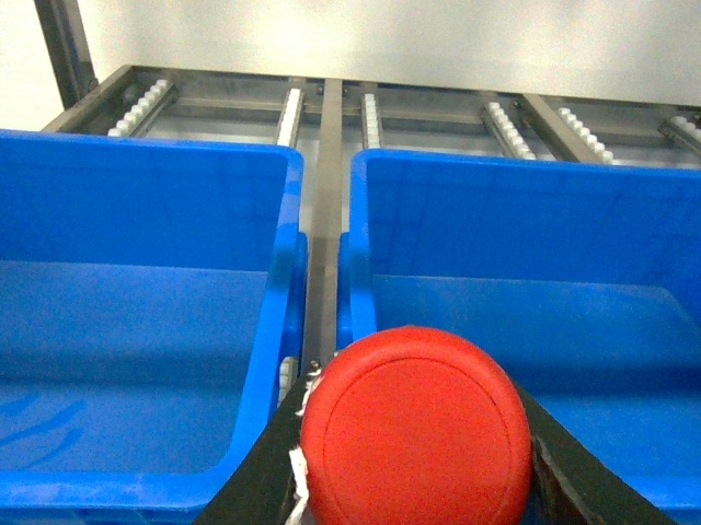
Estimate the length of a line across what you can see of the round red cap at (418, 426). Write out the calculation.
Real size ~ 3.6 cm
Endpoints: (302, 426), (527, 426)
Size in pixels = 527 - 302 = 225 px
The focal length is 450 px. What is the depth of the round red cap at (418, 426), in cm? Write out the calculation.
Distance = focal length * real size / size in pixels = 450 * 3.6 / 225 = 7.2 cm
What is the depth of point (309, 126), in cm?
99.0
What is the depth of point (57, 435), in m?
0.368
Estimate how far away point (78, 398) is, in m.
0.395
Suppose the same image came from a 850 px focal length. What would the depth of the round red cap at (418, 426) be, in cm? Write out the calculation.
Distance = focal length * real size / size in pixels = 850 * 3.6 / 225 = 13.6 cm
